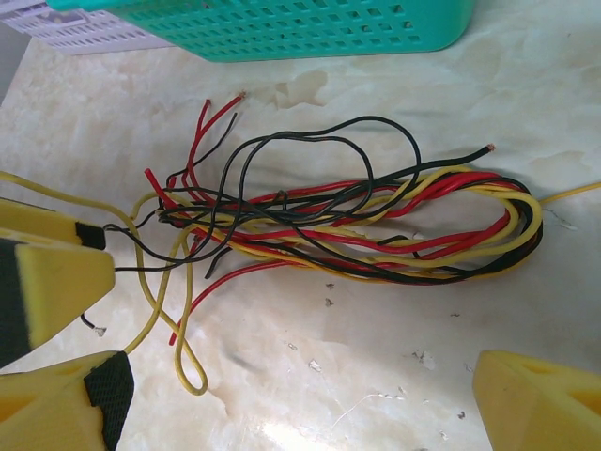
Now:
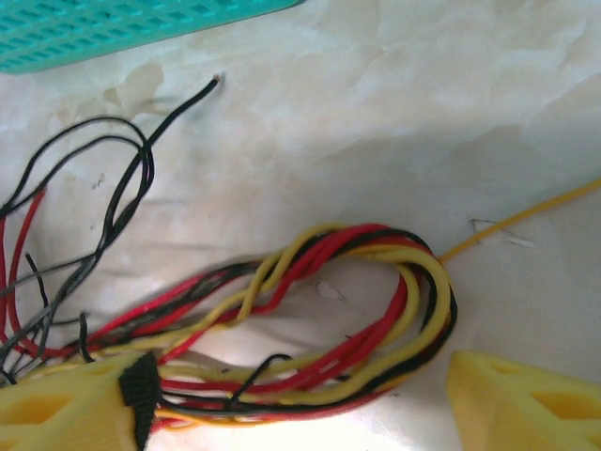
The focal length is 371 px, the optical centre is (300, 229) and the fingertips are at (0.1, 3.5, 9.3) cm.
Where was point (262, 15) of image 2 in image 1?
[412, 53]
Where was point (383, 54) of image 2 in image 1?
[495, 92]
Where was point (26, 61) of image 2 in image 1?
[220, 54]
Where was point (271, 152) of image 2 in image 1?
[399, 143]
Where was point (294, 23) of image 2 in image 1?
[435, 62]
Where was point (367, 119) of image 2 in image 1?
[474, 133]
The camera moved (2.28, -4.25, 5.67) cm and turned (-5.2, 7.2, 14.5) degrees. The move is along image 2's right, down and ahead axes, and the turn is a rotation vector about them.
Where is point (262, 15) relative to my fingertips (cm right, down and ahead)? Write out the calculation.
In image 1: (412, 53)
Lens distortion: small
Corrected for the turn = (412, 53) rotated by (5.2, -7.2, -14.5) degrees = (315, -3)
Parallax in x = 315 − 262 = 53 px
Pixels from centre = 315 − 300 = 15 px
Depth = (focal length × move right − pixels from centre × move ahead) / parallax = (371 × 2.28 − 15 × 5.67) / 53 = (845.88 − 85.05) / 53 = 760.83 / 53 = 14.4 cm
Right of the camera = (x − centre x) × depth / focal length = (262 − 300) × 14.4 / 371 = -1.5 cm
Down from the camera = (y − centre y) × depth / focal length = (15 − 229) × 14.4 / 371 = -8.3 cm
From the fingertips = (right, down, depth) − fingertips = (-1.5, -8.3, 14.4) − (0.1, 3.5, 9.3) = (-1.6, -11.8, 5.1) cm
Between the fingers? no
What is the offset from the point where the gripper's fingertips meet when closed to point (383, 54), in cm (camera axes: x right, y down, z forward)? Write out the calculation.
In image 1: (495, 92)
Lens distortion: small, but the parallax is too slight for a reliable depth
Estimated depth ≈ 12.1 cm
Right of the camera = (x − centre x) × depth / focal length = (383 − 300) × 12.1 / 371 = 2.7 cm
Down from the camera = (y − centre y) × depth / focal length = (54 − 229) × 12.1 / 371 = -5.7 cm
From the fingertips = (right, down, depth) − fingertips = (2.7, -5.7, 12.1) − (0.1, 3.5, 9.3) = (2.6, -9.2, 2.8) cm
Between the fingers? no
